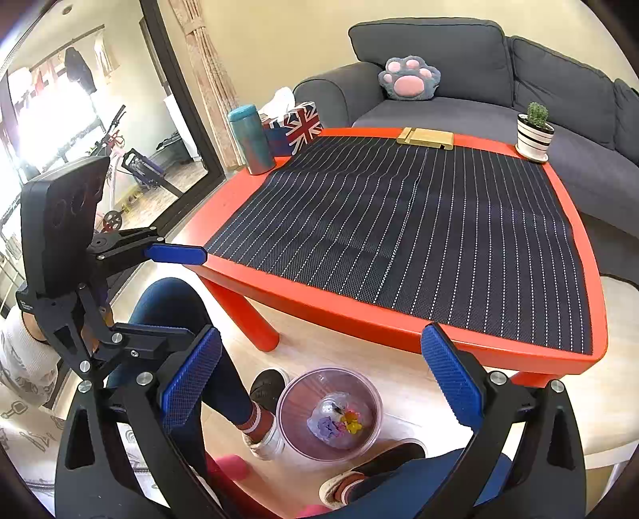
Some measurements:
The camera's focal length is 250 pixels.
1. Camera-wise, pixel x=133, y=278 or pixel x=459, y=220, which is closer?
Pixel x=459, y=220
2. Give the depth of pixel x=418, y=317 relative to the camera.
Approx. 8.8 inches
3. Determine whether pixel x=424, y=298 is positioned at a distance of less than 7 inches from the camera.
Nope
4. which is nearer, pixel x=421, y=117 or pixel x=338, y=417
Pixel x=338, y=417
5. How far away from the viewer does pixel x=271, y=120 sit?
Approx. 19.8 inches
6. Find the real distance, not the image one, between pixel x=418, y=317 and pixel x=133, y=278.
Approx. 63.1 inches
